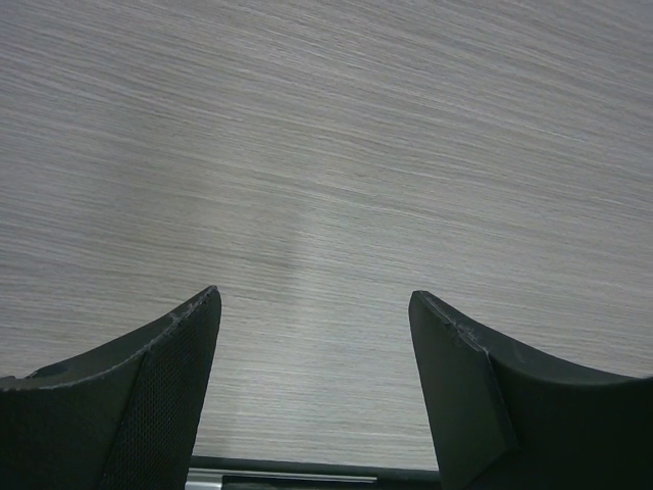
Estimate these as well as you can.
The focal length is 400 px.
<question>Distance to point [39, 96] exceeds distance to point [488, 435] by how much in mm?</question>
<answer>201</answer>
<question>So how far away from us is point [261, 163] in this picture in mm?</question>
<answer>320</answer>
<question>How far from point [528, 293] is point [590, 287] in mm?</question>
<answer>73</answer>
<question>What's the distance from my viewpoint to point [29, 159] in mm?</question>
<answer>282</answer>
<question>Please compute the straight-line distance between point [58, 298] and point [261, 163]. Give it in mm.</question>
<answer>179</answer>
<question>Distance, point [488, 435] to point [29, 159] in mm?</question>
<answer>333</answer>
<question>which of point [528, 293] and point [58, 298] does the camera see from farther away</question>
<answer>point [528, 293]</answer>
